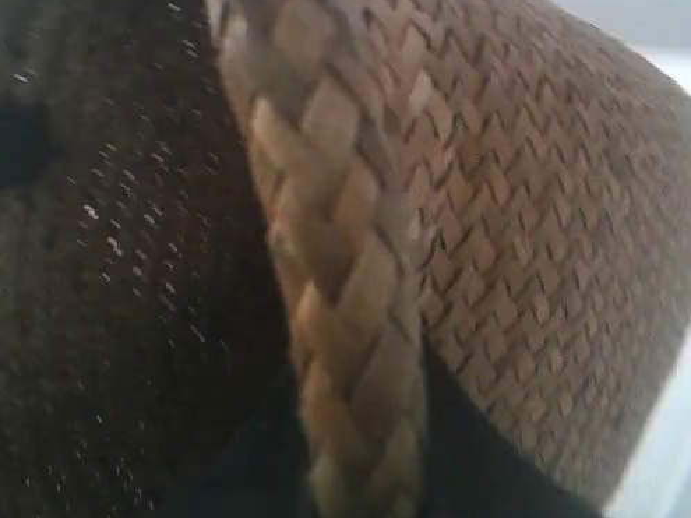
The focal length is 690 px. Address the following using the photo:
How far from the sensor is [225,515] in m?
0.068

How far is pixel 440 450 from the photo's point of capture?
0.270ft

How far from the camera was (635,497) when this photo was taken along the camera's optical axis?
16.59 inches

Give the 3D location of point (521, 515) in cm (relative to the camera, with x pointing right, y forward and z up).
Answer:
(1.7, 6.9, -2.5)

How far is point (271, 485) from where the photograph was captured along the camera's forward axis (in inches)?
2.90

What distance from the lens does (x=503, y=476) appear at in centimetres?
7.7

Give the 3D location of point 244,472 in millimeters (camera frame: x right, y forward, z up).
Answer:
(-11, 77, -23)

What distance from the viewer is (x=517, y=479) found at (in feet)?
0.252

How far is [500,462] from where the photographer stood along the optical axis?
0.080m

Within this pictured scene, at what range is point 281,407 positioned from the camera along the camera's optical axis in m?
0.091

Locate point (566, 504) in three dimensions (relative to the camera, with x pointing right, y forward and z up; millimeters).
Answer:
(22, 72, -25)

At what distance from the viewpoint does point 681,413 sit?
0.449 meters
